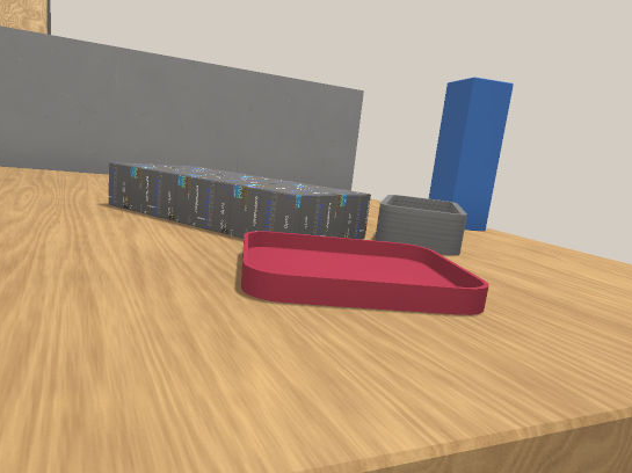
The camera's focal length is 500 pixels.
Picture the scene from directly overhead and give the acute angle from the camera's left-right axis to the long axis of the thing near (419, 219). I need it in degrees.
79

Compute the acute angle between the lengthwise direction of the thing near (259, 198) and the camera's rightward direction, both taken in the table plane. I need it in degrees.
34

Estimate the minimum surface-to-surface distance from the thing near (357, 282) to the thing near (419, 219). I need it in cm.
5.2

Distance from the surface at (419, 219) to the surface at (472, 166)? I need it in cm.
18.9

